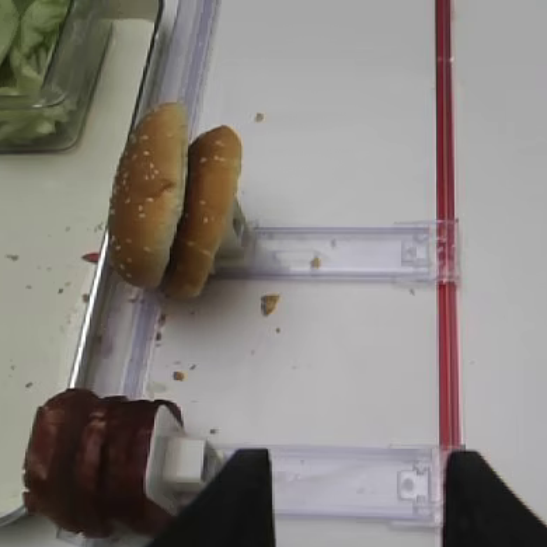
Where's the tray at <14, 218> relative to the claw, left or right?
Left.
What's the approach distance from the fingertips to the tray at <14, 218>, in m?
The tray at <14, 218>: 0.308 m.
